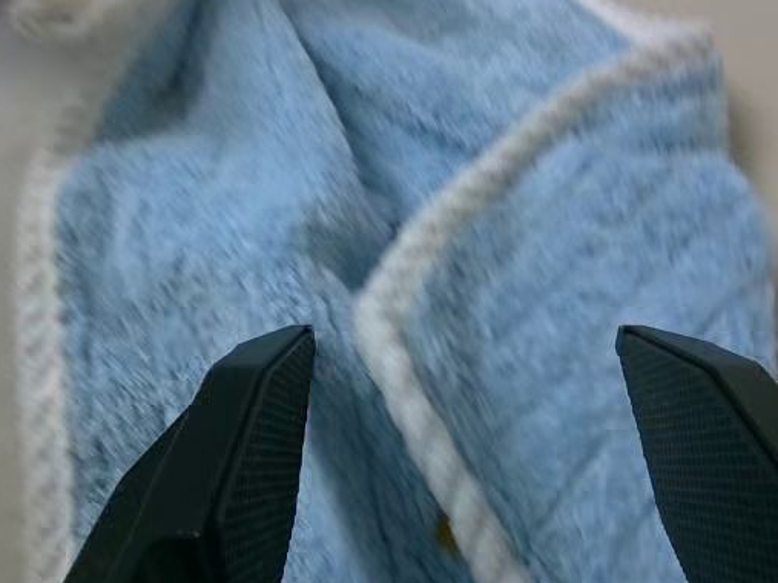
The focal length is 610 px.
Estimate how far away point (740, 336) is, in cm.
11.1
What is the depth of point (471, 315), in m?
0.114
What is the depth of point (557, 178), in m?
0.128
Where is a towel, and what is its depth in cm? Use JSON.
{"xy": [367, 128], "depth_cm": 15.1}
